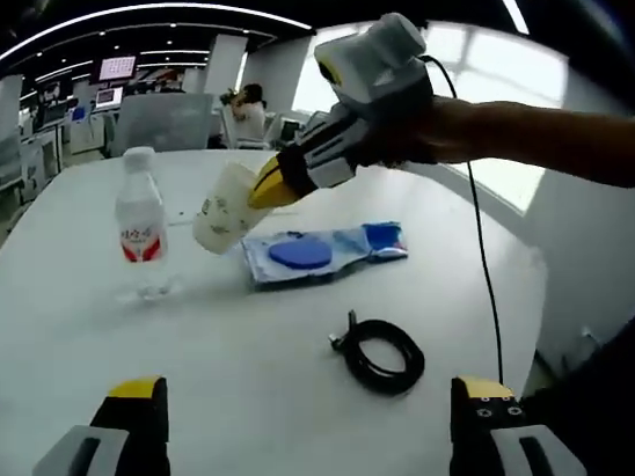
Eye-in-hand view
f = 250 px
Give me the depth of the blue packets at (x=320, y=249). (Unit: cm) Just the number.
40.2

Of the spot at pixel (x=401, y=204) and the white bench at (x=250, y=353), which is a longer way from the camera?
spot at pixel (x=401, y=204)

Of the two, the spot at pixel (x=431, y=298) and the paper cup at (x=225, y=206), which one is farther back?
spot at pixel (x=431, y=298)

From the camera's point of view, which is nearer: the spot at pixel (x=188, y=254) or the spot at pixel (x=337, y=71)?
spot at pixel (x=337, y=71)

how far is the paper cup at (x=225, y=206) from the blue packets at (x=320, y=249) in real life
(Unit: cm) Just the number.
19.3

